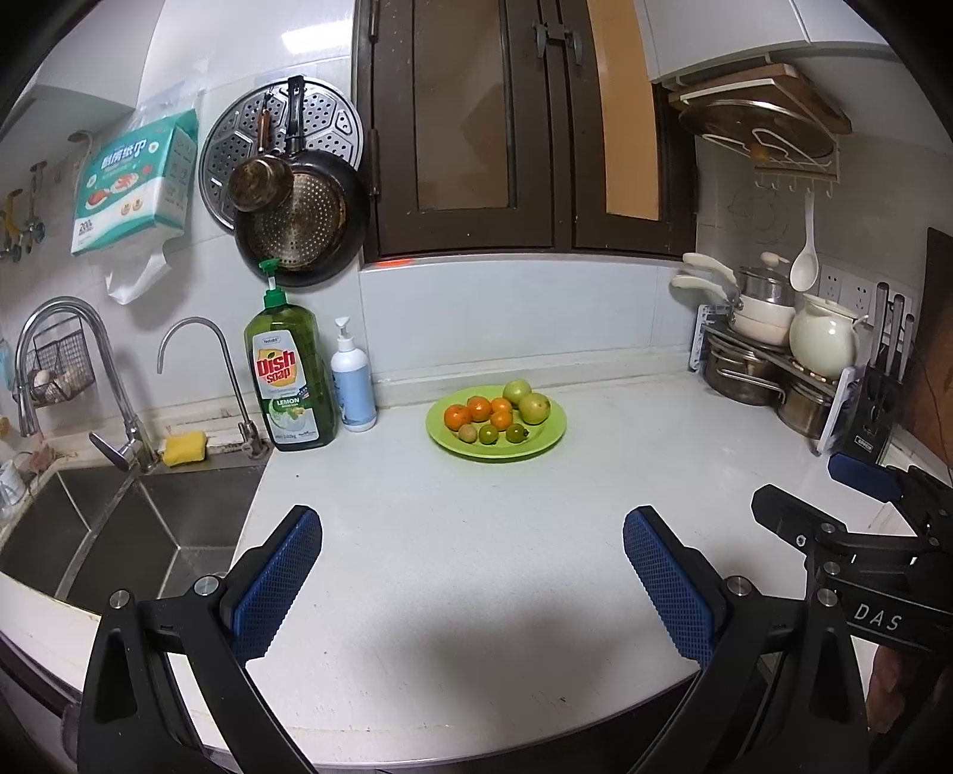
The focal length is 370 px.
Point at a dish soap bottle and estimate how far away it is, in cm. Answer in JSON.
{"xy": [349, 364], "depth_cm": 53.0}
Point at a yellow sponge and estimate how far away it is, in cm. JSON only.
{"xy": [186, 447], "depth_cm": 51.8}
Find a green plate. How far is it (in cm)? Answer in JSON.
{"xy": [544, 433], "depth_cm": 54.0}
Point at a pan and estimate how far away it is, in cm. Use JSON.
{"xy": [315, 229], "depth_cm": 46.8}
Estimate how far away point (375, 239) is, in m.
0.60
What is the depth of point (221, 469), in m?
0.52
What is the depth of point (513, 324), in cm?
65.8
